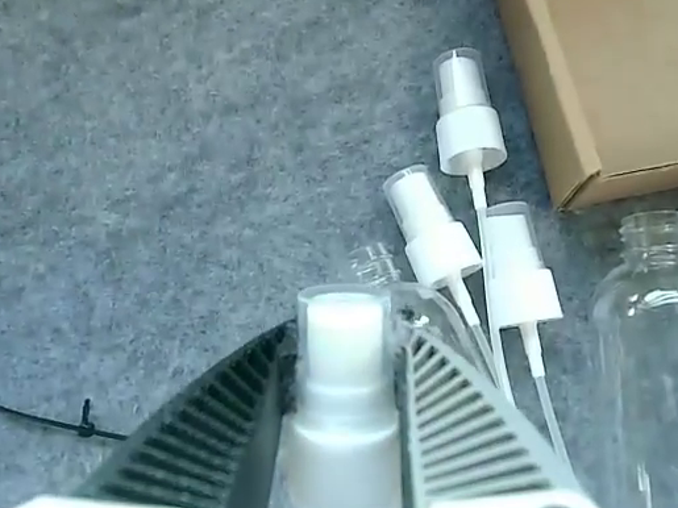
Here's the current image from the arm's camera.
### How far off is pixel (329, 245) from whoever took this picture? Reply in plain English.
The distance from the camera to pixel (329, 245) comes out to 0.223m.

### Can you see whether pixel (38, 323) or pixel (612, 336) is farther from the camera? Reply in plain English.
Of pixel (38, 323) and pixel (612, 336), the camera is farther from pixel (38, 323).

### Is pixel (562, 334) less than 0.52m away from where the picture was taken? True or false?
true

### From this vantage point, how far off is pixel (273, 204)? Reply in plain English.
Pixel (273, 204) lies at roughly 0.229m from the camera.

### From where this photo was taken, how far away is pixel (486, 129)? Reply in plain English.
The distance between the lens and pixel (486, 129) is 0.201m.

